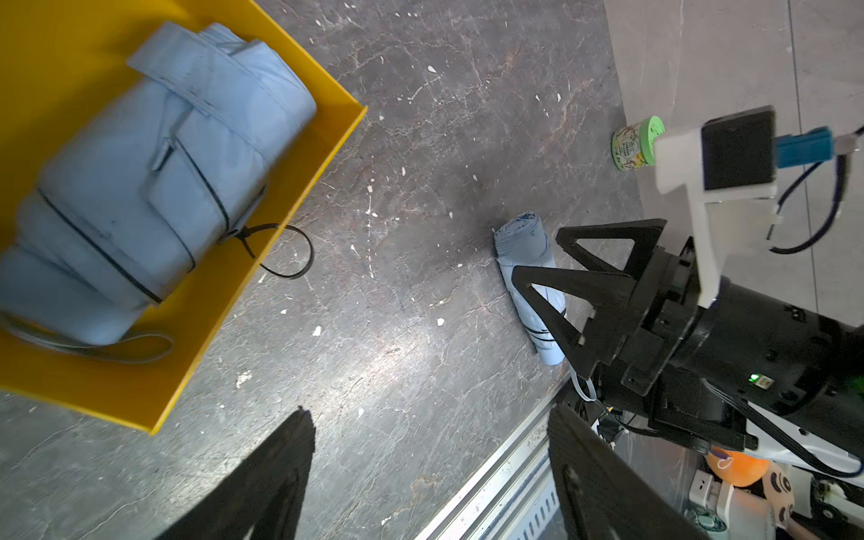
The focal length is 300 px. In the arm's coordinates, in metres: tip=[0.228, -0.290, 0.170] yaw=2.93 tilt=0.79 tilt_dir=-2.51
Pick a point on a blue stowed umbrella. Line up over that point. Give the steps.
Blue stowed umbrella: pixel (154, 177)
Where the gripper would land: (313, 348)
Gap right in the image ~ -0.086 m
Gap up in the image ~ 0.090 m
Image right, in the arm's axes = (cos(yaw), sin(yaw)) = (cos(2.93), sin(2.93)) = (-0.978, 0.210)
Image up, in the arm's axes = (-sin(yaw), cos(yaw)) = (-0.210, -0.978)
Move = gap right * image right + gap up * image up = -0.086 * (-0.978, 0.210) + 0.090 * (-0.210, -0.978) = (0.065, -0.106) m
Target = tip + move = (0.228, -0.290) + (0.065, -0.106) = (0.293, -0.396) m
Length of the move = sqrt(0.065**2 + (-0.106)**2) = 0.124 m
Lined up to begin with (within 0.02 m)? 0.124 >= 0.02, so no
